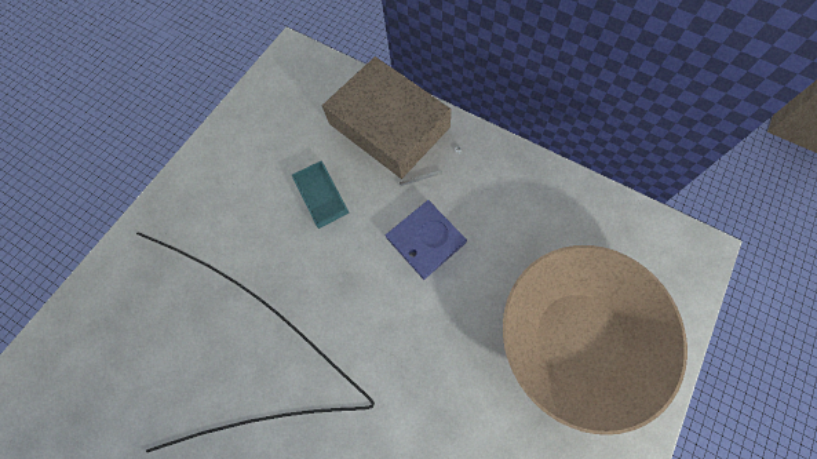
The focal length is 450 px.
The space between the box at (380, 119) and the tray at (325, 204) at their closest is 0.056 m.
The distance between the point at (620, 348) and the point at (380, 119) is 0.452 m.
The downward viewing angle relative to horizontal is 71°.
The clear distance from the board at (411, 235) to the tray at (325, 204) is 0.067 m.
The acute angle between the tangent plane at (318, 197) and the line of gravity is 90°.
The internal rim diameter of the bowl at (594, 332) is 0.212 m.
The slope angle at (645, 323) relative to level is 46°.
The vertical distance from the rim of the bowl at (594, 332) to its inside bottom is 0.055 m.
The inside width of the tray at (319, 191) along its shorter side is 0.044 m.
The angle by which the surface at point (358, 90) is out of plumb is 90°.
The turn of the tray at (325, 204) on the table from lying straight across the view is 62°.
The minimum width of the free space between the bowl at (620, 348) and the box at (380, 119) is 0.225 m.
